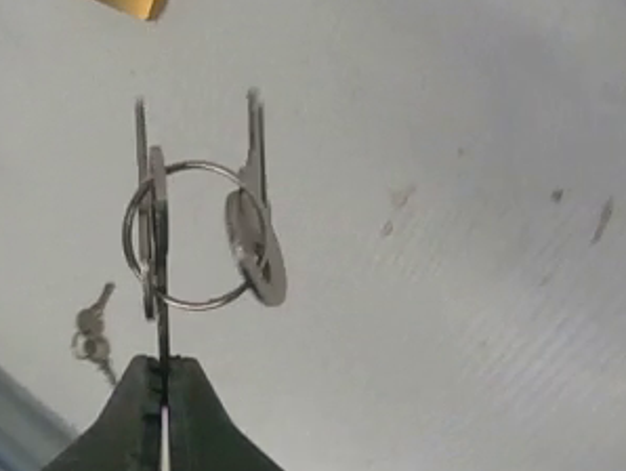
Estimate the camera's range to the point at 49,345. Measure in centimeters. roughly 40.4 centimeters
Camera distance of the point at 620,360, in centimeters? roughly 29.9 centimeters
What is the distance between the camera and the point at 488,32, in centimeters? roughly 28.8 centimeters
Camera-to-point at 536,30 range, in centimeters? roughly 28.2 centimeters
